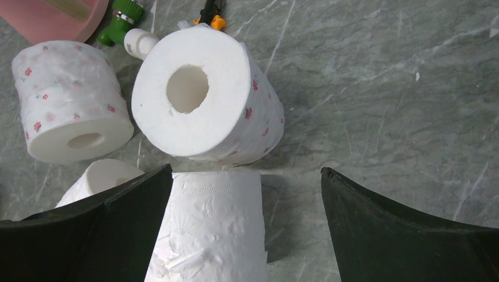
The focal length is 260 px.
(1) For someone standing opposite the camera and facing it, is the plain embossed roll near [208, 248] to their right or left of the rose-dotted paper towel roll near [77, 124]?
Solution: left
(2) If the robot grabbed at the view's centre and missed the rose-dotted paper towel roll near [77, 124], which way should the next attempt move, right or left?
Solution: left
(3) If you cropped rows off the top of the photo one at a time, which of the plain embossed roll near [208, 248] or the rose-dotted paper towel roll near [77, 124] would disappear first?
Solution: the rose-dotted paper towel roll
